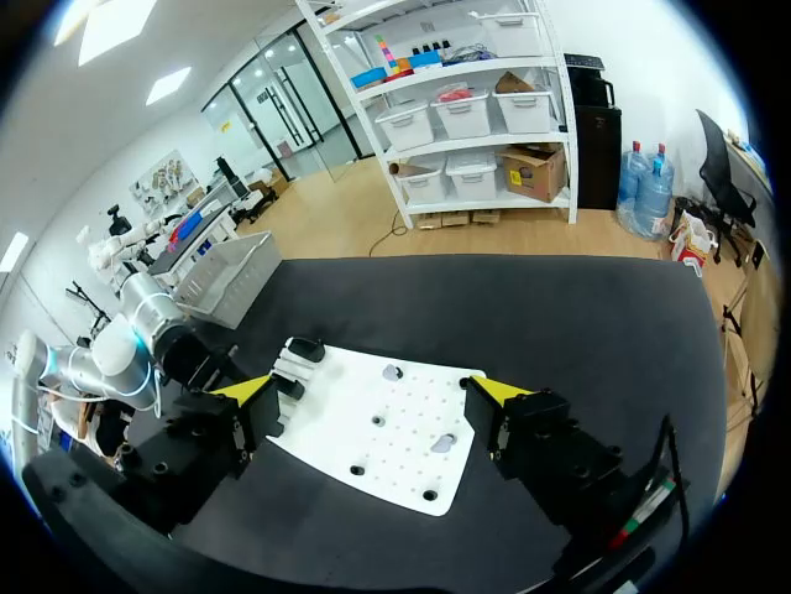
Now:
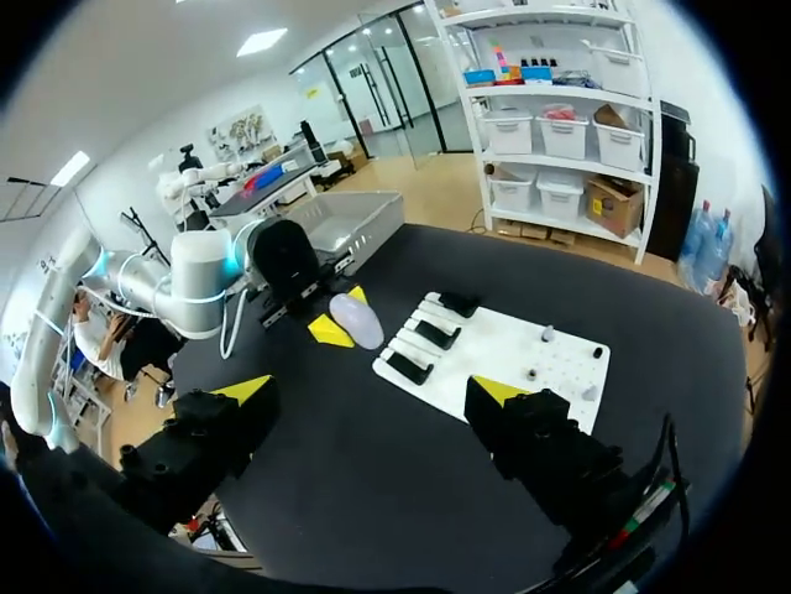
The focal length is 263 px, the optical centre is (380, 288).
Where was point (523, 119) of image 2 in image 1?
[417, 109]
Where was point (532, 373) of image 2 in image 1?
[376, 419]
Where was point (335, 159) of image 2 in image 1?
[256, 189]
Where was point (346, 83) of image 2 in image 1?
[255, 110]
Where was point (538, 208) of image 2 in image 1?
[454, 194]
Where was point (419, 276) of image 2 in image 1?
[285, 320]
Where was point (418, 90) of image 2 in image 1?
[324, 103]
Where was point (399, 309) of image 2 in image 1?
[267, 359]
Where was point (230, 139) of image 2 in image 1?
[154, 190]
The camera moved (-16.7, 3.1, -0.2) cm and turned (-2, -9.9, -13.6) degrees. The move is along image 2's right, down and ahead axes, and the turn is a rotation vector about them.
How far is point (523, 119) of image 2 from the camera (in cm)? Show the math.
Same point in image 1: (417, 109)
Lens distortion: too large to triangulate
Depth by eye ≈ 103.3 cm
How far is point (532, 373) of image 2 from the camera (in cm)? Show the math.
Same point in image 1: (376, 419)
Lens distortion: too large to triangulate
Depth by eye ≈ 25.7 cm
